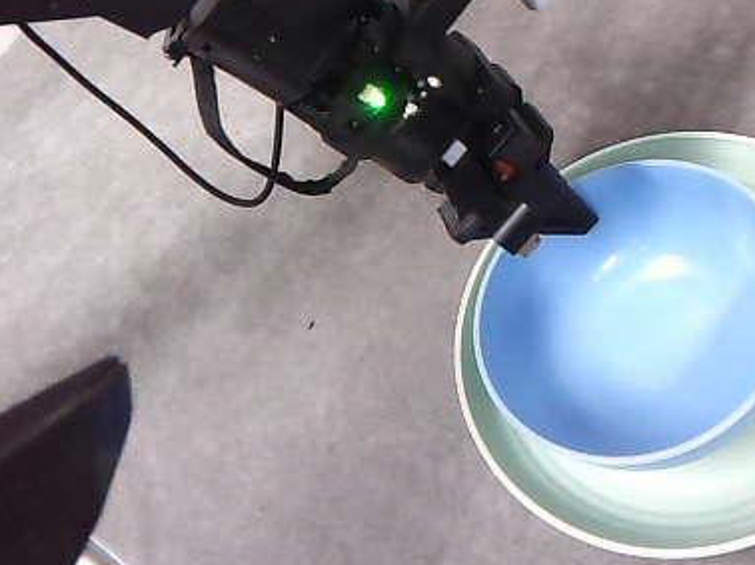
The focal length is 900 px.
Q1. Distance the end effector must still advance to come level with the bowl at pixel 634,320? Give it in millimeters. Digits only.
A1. 253

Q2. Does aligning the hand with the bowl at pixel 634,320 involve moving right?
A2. Yes.

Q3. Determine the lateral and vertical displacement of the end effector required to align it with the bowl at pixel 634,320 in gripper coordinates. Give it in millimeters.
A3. 79 right; 142 down

